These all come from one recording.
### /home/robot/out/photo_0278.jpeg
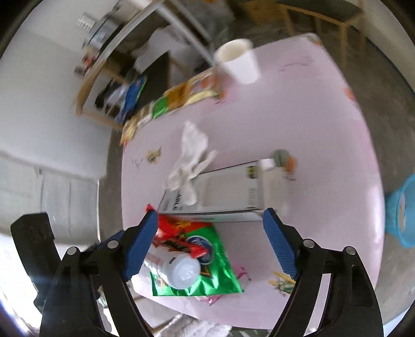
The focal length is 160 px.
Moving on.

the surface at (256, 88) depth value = 24 cm.
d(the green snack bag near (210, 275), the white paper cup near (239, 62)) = 30 cm.
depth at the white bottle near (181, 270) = 17 cm.
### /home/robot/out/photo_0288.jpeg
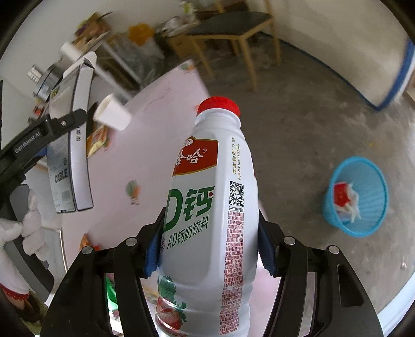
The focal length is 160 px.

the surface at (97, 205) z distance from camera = 28 cm.
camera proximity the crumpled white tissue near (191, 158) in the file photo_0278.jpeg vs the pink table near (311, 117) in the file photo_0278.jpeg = The pink table.
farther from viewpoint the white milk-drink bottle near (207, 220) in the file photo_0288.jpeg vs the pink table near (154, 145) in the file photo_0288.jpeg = The pink table.
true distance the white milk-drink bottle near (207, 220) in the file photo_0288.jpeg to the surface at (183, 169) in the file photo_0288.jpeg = 4 cm.
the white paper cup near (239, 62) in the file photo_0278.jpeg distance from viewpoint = 18 cm.
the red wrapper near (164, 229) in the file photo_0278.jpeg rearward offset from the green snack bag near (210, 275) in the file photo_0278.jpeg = 3 cm.
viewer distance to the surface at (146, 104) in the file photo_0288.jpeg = 32 cm.
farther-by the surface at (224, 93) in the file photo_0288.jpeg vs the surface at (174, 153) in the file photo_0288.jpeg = 63 cm.
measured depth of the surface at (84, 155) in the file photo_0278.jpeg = 153 cm.
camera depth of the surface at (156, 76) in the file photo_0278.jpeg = 60 cm.
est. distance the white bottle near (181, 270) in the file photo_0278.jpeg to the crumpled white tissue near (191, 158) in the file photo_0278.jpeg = 18 cm.
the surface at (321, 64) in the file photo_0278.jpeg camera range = 18 cm.
